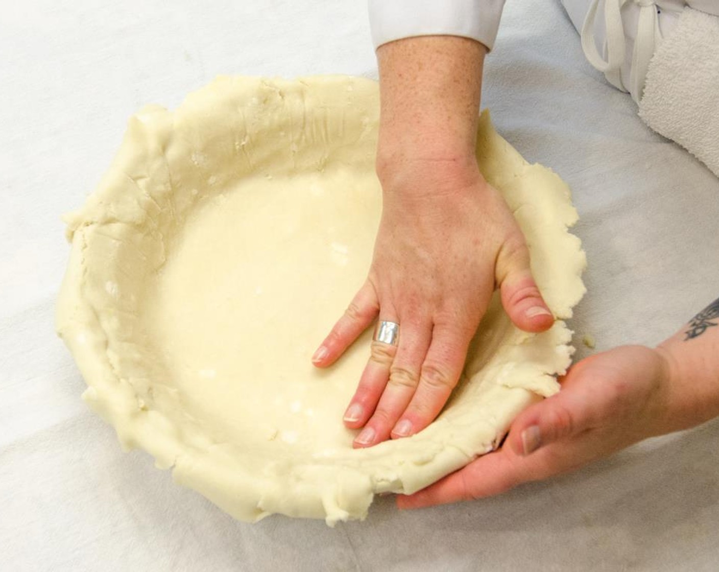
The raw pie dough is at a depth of fifty-five centimetres.
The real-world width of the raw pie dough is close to twenty-seven centimetres.
